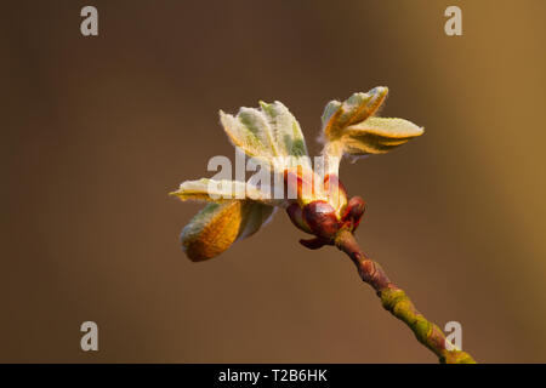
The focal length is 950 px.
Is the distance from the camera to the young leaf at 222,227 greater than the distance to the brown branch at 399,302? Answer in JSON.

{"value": true}

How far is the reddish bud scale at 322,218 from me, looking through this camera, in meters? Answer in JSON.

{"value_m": 0.238}

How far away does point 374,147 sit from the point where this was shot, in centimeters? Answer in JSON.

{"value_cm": 25.9}

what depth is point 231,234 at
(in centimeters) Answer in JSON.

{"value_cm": 25.3}

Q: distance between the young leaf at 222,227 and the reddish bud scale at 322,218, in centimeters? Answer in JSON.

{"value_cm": 3.0}

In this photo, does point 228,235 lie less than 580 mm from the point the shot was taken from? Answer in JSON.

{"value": true}

